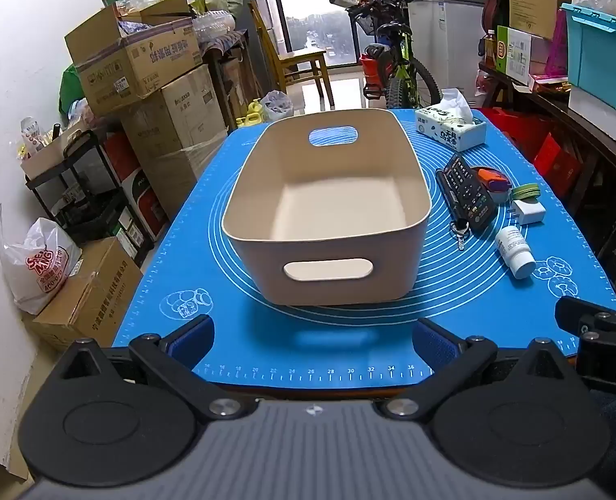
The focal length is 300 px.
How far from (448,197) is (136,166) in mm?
1183

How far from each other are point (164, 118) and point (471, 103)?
150.2cm

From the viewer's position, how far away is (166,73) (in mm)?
858

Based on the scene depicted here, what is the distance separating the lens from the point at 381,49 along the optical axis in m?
1.80

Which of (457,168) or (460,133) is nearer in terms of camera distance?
(457,168)

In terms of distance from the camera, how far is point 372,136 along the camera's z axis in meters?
0.46

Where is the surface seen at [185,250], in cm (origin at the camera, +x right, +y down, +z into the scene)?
(-19.4, 0.1, 45.0)

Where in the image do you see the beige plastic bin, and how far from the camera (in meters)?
[327,209], 0.453 meters

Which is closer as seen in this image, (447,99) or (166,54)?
(447,99)

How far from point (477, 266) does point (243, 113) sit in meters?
1.69

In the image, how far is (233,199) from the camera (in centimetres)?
31.6

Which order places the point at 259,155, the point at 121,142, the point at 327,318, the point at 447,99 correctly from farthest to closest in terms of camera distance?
the point at 121,142 → the point at 447,99 → the point at 259,155 → the point at 327,318

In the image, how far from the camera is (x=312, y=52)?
1.76 m

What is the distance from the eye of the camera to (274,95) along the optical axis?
5.973 feet

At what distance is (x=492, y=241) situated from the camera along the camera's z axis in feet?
1.15

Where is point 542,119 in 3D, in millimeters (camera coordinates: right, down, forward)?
(923, -516, 845)

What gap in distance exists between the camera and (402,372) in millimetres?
262

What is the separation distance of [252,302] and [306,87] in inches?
109.84
